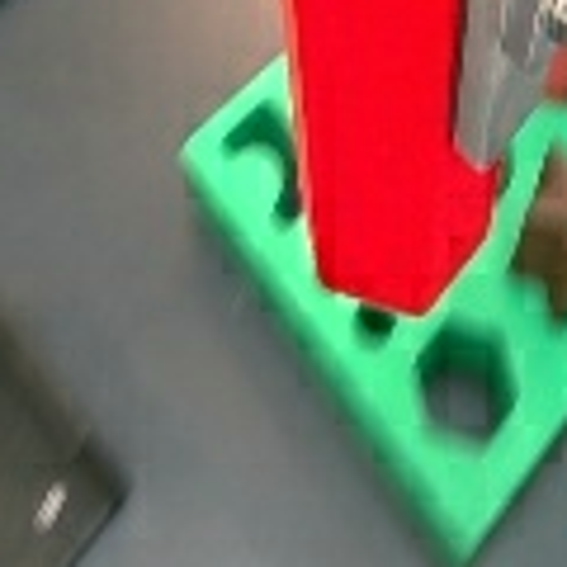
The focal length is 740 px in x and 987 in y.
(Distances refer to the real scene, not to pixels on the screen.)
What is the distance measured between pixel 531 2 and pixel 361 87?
1.41 inches

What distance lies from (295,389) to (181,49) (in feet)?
0.69

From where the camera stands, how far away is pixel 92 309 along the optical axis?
46.2cm

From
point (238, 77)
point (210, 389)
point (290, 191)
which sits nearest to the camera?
point (210, 389)

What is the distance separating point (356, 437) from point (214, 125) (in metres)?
0.16

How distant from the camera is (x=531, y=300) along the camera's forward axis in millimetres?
383

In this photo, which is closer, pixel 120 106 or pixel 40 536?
pixel 40 536

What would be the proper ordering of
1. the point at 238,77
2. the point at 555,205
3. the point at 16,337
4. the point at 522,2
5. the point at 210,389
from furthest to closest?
the point at 238,77 → the point at 210,389 → the point at 16,337 → the point at 555,205 → the point at 522,2

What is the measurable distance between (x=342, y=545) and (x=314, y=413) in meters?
0.06

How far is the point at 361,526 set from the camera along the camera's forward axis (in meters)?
0.40

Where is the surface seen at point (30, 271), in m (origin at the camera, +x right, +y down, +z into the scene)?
(-0.155, -0.007, 0.475)

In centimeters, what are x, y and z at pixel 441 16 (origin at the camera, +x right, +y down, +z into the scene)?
(2.5, -3.2, 11.4)

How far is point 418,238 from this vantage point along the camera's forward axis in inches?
6.00

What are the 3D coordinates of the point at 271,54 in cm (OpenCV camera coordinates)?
(-0.8, -12.2, 51.7)

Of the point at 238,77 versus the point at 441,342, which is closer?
the point at 441,342

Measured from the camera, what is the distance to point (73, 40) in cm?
53.6

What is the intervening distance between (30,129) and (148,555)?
0.768ft

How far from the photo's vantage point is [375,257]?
0.16 meters

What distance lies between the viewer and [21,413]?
17.14 inches

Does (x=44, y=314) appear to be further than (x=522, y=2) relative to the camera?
Yes

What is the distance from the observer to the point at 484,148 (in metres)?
0.13

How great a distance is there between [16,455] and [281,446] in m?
0.14

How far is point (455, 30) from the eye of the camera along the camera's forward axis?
11.7 centimetres
